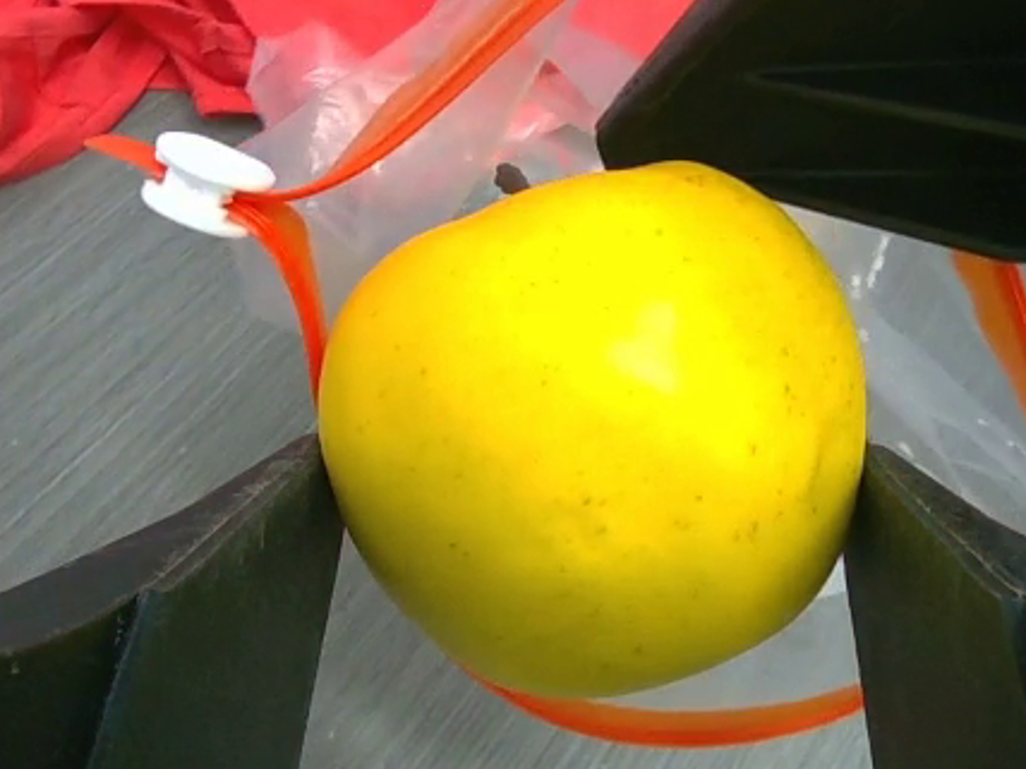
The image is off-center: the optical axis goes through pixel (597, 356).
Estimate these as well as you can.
> With axes x right, y down, z forward, give the vector in m that goes from the camera to the white slider.
(-0.052, -0.024, 0.123)
